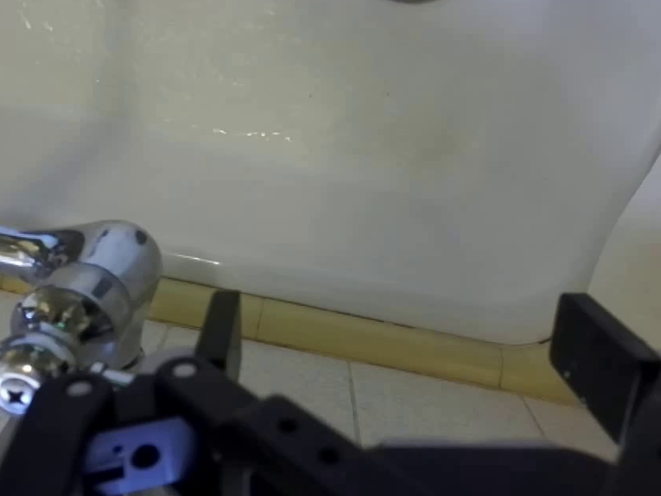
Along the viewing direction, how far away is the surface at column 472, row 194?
480 millimeters
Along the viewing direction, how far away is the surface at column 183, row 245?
367 millimeters
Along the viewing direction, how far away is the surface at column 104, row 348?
159 millimeters
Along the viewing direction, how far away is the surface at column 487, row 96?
475 millimeters
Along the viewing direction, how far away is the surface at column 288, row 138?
477 millimeters
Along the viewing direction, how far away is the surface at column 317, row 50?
457 millimeters
